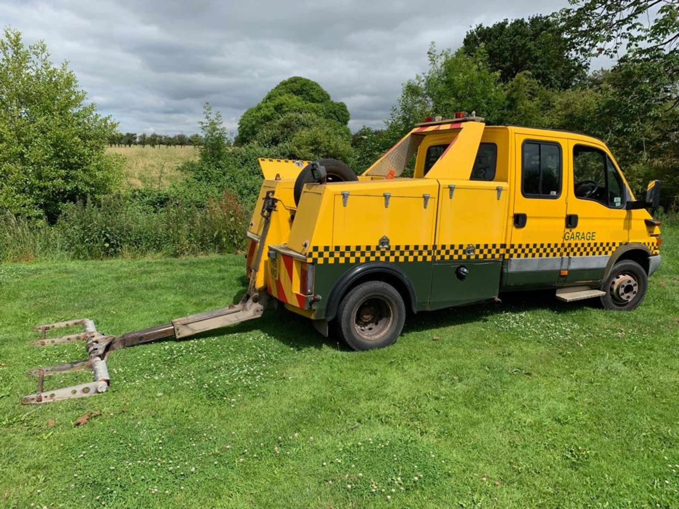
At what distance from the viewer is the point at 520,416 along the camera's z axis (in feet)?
12.3

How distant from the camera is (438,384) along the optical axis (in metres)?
4.30

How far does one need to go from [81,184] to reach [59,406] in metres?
10.7

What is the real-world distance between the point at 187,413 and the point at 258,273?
2082mm

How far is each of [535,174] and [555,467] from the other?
3.80 meters

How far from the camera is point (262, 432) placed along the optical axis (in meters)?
3.49

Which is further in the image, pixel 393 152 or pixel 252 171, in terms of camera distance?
pixel 252 171

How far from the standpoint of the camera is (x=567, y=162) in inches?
234

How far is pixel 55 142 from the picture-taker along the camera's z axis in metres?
12.3

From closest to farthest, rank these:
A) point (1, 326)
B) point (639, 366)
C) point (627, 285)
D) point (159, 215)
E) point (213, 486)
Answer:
point (213, 486), point (639, 366), point (1, 326), point (627, 285), point (159, 215)

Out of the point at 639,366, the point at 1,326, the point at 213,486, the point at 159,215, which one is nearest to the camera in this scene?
the point at 213,486

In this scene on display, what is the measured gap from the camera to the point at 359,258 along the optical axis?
483cm

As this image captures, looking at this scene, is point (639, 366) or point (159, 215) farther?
point (159, 215)

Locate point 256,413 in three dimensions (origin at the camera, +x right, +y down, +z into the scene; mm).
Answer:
(-703, 1342, 3746)

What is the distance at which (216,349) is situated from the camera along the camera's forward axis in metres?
5.00

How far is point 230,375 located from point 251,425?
0.90 meters

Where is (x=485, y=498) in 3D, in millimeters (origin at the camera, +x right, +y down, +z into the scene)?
(925, 1555, 2822)

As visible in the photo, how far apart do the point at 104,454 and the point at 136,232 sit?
331 inches

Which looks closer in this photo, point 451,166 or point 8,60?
point 451,166

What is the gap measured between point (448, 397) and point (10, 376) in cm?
415

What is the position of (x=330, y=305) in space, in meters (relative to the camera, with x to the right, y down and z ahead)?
(-0.10, 0.55, 4.75)

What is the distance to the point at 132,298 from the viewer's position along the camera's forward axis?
7.02m

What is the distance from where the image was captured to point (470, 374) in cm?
450
